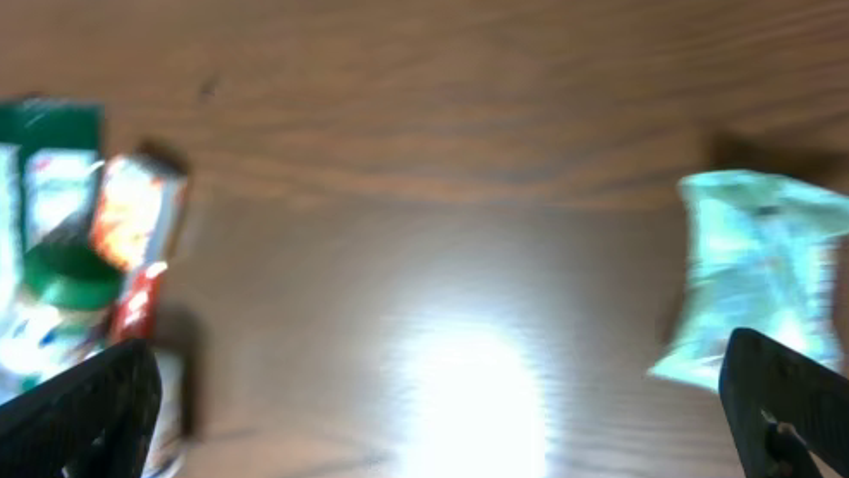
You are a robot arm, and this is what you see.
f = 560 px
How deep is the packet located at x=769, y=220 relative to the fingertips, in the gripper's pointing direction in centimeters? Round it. 18 cm
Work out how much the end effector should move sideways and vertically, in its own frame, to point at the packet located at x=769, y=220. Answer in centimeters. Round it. 17 cm to the right, 7 cm down
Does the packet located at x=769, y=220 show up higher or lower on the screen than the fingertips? higher
